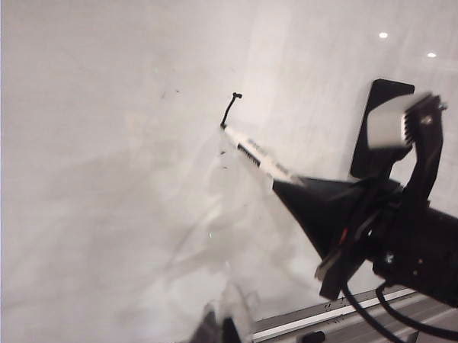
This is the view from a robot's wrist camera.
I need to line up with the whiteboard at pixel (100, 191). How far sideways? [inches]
Left: 4.6in.
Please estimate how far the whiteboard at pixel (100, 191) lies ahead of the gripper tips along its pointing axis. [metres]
0.181m.
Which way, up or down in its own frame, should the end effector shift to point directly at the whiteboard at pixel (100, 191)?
Down.
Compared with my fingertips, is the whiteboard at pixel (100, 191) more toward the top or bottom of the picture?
Top.
